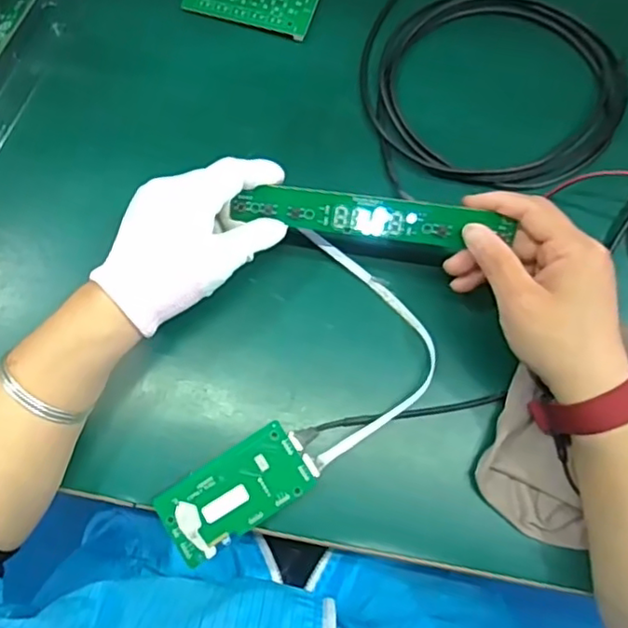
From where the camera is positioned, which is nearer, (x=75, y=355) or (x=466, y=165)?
(x=75, y=355)

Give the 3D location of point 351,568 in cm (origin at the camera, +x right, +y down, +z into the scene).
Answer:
(2.5, 18.2, 46.0)

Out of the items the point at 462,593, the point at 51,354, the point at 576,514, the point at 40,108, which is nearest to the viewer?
the point at 51,354

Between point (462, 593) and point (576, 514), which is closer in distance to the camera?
point (576, 514)

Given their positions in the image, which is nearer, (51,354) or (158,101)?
(51,354)

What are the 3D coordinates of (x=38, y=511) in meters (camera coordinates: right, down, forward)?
(-0.172, 0.123, 0.373)

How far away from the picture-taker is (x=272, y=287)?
433mm

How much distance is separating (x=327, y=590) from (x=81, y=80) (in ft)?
1.396

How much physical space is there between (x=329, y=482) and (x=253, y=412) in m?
0.065

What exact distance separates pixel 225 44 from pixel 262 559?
15.54 inches

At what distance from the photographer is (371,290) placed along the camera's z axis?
0.435m

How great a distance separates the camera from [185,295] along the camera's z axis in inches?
14.64

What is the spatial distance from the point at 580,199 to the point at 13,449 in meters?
0.421

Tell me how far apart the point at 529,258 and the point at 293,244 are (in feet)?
0.503

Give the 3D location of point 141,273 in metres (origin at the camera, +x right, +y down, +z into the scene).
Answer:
(-0.109, -0.026, 0.374)

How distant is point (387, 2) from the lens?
0.489 m

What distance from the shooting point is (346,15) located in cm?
48.5

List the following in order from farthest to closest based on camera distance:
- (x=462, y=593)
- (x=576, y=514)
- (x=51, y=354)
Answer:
1. (x=462, y=593)
2. (x=576, y=514)
3. (x=51, y=354)

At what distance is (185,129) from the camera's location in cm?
46.9

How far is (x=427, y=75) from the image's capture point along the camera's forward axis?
47.2 centimetres

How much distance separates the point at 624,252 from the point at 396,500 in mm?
232

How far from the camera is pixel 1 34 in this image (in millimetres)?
449

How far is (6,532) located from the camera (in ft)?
1.157
